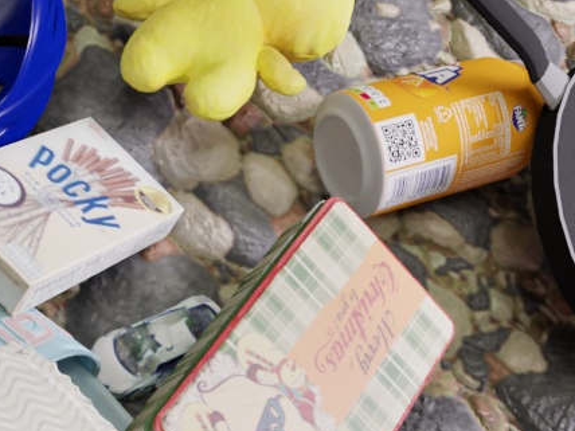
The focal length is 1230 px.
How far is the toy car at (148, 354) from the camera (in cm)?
69.1
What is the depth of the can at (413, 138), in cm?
77.8
